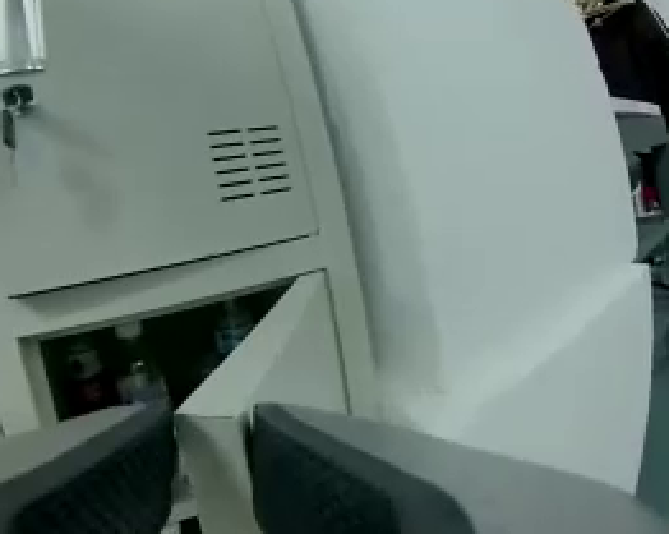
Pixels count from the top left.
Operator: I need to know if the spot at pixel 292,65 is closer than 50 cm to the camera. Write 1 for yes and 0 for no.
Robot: 1
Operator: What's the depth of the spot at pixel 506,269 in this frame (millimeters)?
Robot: The depth is 408 mm.
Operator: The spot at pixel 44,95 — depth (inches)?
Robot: 8.3 in from the camera.
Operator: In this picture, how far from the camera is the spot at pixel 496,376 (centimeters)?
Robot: The spot at pixel 496,376 sits about 39.6 cm away.
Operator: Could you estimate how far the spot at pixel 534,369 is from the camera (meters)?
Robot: The spot at pixel 534,369 sits about 0.429 m away.
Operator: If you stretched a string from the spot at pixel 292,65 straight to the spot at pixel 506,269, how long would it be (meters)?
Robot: It comes to 0.294 m.
